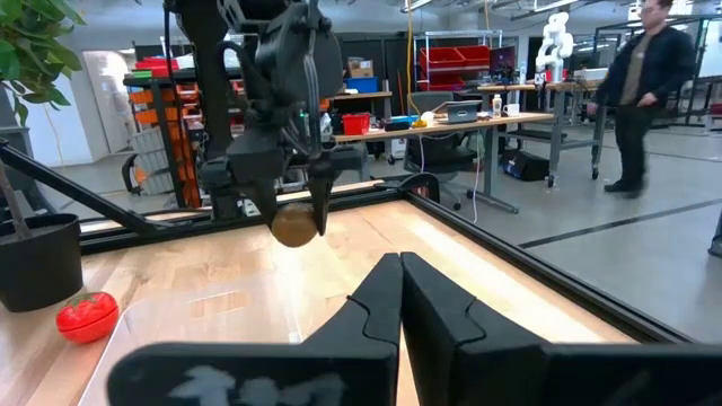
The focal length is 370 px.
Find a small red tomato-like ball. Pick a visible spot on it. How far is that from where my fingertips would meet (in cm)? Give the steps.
Where the fingertips would meet: pixel (398, 266), depth ≈ 10.9 cm
Small red tomato-like ball: pixel (86, 319), depth ≈ 37.9 cm
Forward = object depth - fingertip depth = 37.9 - 10.9 = 27.0 cm
Right of the fingertips ≈ -30.1 cm
Down from the fingertips ≈ 10.3 cm
Distance = sqrt(forward^2 + right^2 + down^2) = sqrt(27.0^2 + (-30.1)^2 + 10.3^2) = 41.7 cm
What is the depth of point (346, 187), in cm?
85.6
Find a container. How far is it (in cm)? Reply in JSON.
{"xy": [364, 85], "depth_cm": 376.9}
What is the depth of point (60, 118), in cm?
420.6
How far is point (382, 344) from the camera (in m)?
0.056
